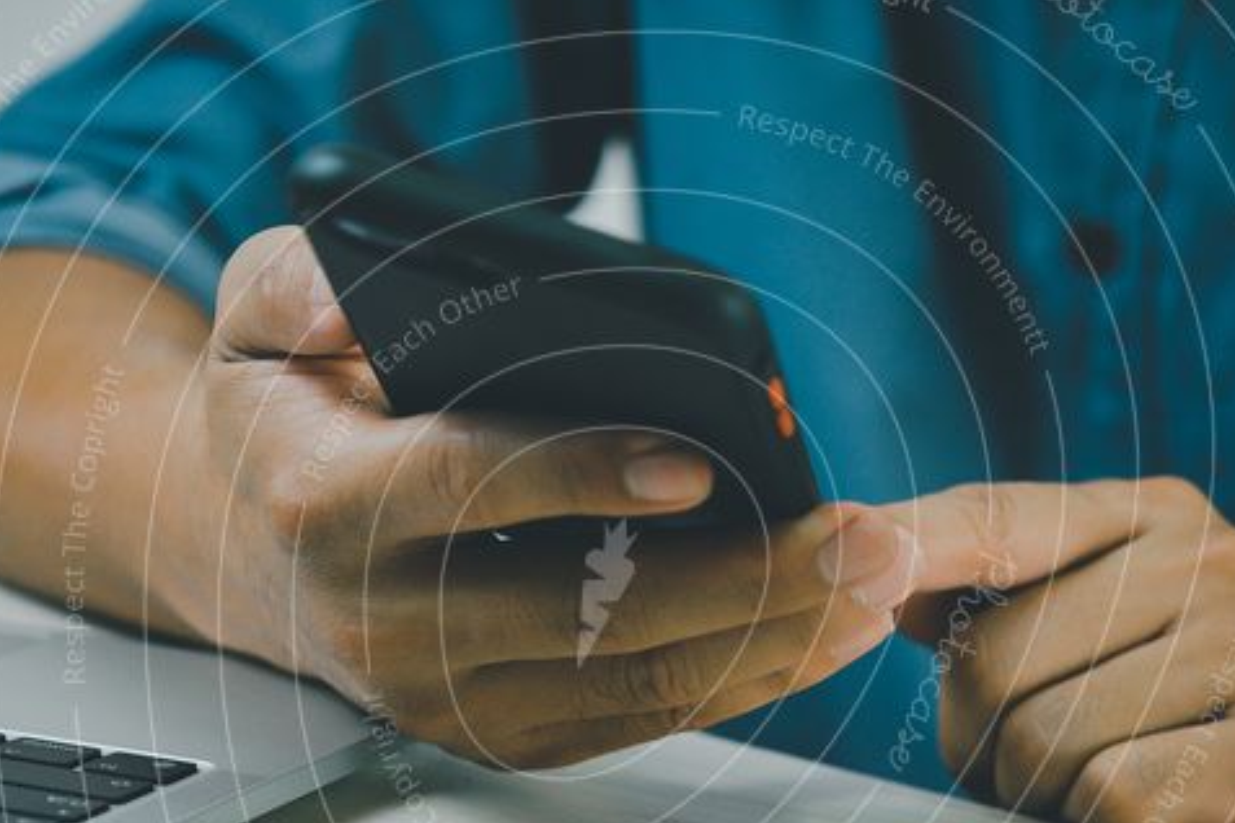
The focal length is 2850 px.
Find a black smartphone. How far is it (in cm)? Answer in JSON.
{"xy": [552, 322], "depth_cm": 60.4}
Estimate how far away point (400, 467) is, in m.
0.72
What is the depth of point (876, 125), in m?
0.89
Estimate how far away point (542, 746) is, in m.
0.73
